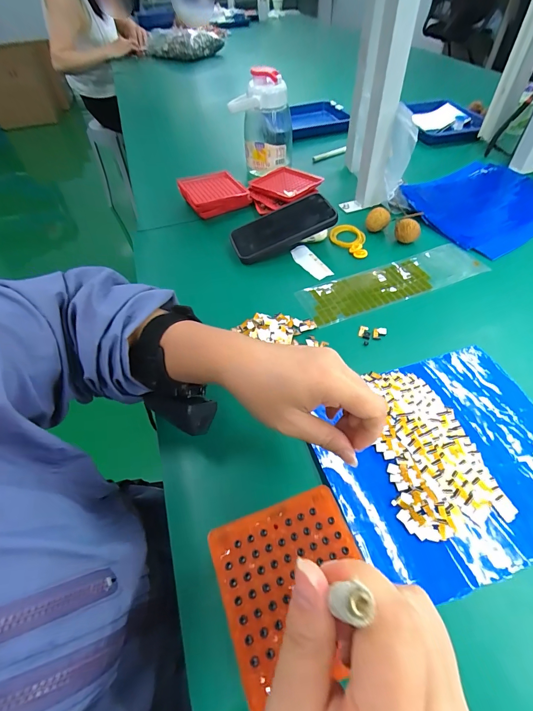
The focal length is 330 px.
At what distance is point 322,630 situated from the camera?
114mm

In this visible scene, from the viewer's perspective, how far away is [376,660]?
0.100 meters

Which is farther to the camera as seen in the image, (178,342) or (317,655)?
(178,342)

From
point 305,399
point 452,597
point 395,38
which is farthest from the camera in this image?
point 395,38

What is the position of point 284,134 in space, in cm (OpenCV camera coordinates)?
(4.0, -48.3, 72.9)

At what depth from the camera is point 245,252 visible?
0.485 meters

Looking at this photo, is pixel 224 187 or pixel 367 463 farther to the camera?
pixel 224 187

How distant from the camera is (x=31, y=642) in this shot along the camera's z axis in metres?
0.178

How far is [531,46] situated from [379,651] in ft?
3.004

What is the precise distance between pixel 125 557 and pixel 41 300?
0.679 ft

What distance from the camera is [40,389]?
25.8 centimetres

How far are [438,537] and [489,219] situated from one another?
54.8 cm

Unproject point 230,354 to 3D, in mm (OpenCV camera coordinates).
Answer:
(-27, -1, 248)

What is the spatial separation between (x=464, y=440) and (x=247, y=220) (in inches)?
16.96

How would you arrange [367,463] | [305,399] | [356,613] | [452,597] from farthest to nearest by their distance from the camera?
1. [367,463]
2. [452,597]
3. [305,399]
4. [356,613]

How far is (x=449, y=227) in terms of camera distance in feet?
1.812

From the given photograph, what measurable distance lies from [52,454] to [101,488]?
0.237ft

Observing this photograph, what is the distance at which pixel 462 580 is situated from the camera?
0.819 feet

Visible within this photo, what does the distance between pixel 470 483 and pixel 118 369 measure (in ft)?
1.031

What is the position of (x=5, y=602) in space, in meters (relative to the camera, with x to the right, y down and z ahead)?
(-0.137, 0.129, 0.175)

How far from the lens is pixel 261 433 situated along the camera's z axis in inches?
12.62

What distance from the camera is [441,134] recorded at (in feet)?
2.500

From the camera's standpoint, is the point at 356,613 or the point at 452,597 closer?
the point at 356,613
